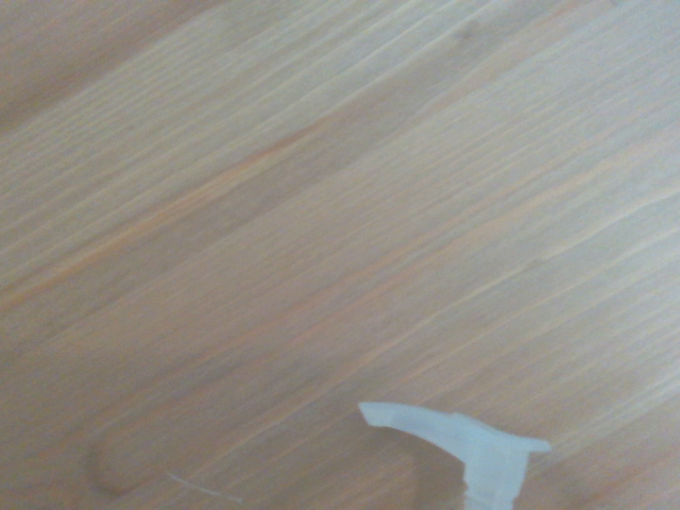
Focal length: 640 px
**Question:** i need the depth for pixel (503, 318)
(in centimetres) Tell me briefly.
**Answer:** I'd say 17.6 cm.

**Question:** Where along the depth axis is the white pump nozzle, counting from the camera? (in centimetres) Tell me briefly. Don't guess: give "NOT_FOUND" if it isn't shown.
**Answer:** Approximately 16.8 cm.

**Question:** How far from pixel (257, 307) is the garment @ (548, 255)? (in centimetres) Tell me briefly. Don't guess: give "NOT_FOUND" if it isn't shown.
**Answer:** NOT_FOUND

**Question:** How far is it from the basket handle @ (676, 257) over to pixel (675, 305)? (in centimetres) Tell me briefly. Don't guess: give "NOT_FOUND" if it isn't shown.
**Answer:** NOT_FOUND

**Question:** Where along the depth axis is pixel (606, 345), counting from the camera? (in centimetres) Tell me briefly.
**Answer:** Looks like 17.3 cm.

